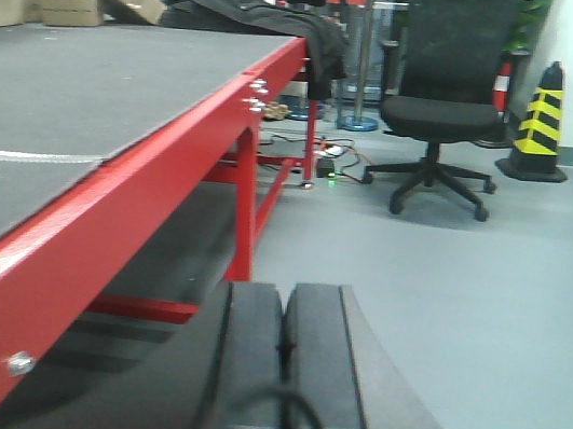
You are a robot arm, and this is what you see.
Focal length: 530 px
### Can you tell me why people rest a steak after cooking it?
Resting a steak lets its juices settle, so less runs out when it's cut.

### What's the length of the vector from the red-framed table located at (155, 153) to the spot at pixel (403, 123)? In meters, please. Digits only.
1.79

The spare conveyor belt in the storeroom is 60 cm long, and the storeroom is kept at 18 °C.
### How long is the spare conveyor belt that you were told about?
The spare conveyor belt is 60 cm long.

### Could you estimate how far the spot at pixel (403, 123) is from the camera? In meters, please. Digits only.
2.28

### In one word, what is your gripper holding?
Nothing

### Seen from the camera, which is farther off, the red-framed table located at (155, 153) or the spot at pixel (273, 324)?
red-framed table located at (155, 153)

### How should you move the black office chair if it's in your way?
Push it gently and slowly by the backrest so that it rolls on its casters without tipping.

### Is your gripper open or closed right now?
Closed, or very nearly

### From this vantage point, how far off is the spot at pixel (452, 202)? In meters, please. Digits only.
2.60

